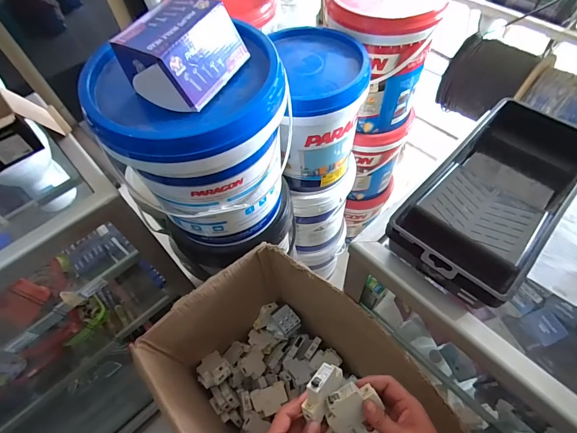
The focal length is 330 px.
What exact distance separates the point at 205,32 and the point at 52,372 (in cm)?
108.0

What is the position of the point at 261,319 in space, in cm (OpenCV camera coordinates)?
(-7.8, 29.4, 92.6)

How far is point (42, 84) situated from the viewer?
2222 mm

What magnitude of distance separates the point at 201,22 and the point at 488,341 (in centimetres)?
55.0

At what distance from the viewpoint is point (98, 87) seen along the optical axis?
0.51m

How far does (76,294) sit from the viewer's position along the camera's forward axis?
0.69 meters

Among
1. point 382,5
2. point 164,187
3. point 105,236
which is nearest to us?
point 164,187

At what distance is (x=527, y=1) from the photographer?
4.386 ft

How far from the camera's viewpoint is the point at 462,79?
4.570 feet

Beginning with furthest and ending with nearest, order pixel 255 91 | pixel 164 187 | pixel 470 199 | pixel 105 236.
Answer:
1. pixel 105 236
2. pixel 164 187
3. pixel 255 91
4. pixel 470 199

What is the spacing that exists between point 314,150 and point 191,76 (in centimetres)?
43.2

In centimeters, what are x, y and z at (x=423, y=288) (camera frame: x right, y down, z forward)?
(18.0, 9.7, 42.9)

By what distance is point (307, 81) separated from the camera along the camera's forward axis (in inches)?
30.22

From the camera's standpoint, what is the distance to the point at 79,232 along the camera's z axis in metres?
0.58

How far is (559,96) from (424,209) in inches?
47.34

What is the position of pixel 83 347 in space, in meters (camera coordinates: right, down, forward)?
(-0.650, 0.419, 1.045)

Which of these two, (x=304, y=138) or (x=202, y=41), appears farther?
(x=304, y=138)

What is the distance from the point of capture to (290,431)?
0.44m

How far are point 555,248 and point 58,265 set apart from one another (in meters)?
1.12

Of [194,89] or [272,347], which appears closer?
[194,89]

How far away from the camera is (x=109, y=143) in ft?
1.60

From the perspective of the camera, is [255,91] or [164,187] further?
[164,187]

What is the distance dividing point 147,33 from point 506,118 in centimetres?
55.6
